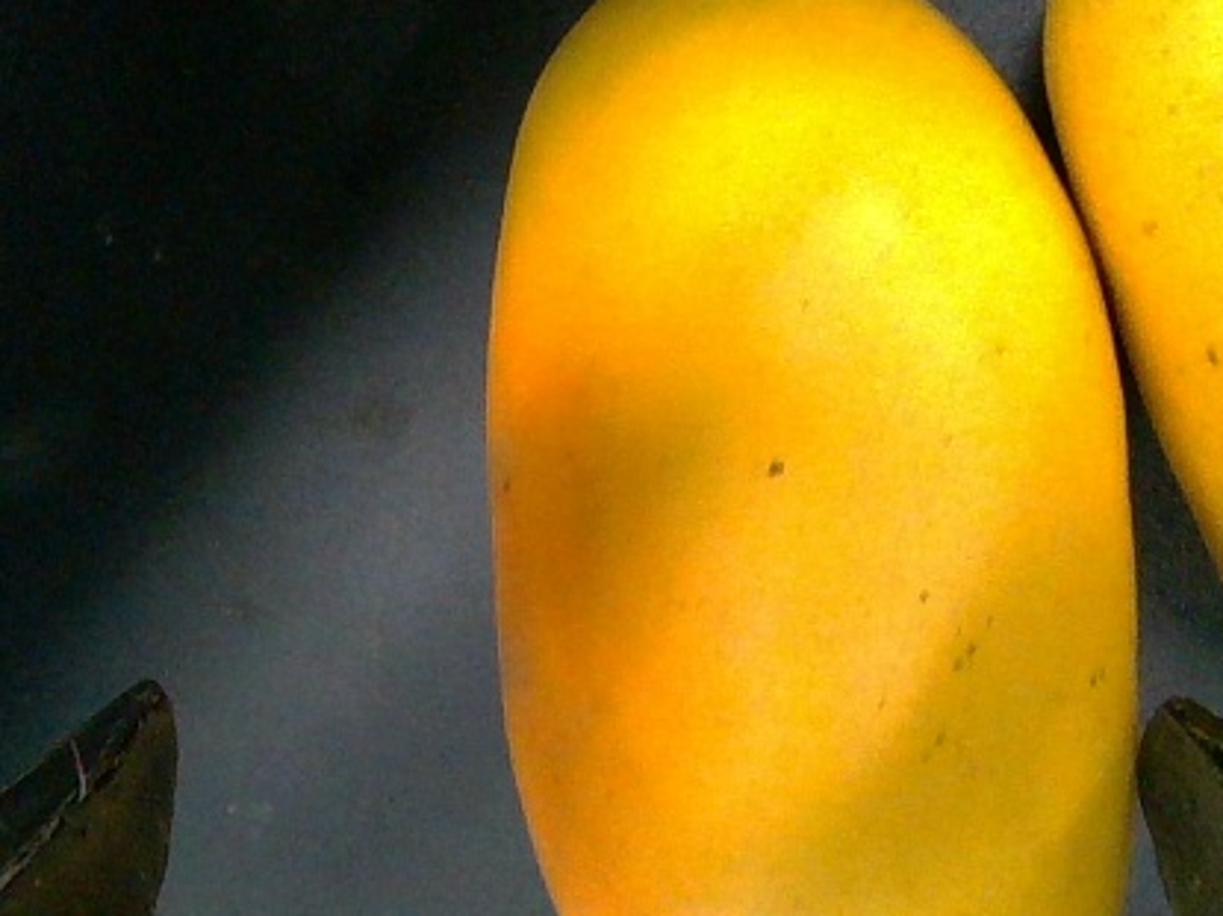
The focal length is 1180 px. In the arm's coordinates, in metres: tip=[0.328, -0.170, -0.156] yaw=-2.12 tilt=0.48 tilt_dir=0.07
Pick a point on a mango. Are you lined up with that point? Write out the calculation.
Mango: at (814, 546)
Spot straight below the gripper: (652, 733)
Gap right in the image: about 0.013 m
Gap up in the image: about 0.019 m
Image right, in the arm's axes = (cos(yaw), sin(yaw)) = (cos(-2.12), sin(-2.12)) = (-0.522, -0.853)
Image up, in the arm's axes = (-sin(yaw), cos(yaw)) = (0.853, -0.522)
Move = gap right * image right + gap up * image up = 0.013 * (-0.522, -0.853) + 0.019 * (0.853, -0.522) = (0.009, -0.021) m
Goal = tip + move = (0.328, -0.170) + (0.009, -0.021) = (0.337, -0.191) m
Length of the move = sqrt(0.009^2 + (-0.021)^2) = 0.023 m
Lined up (within 0.02 m)? 0.023 >= 0.02, so no
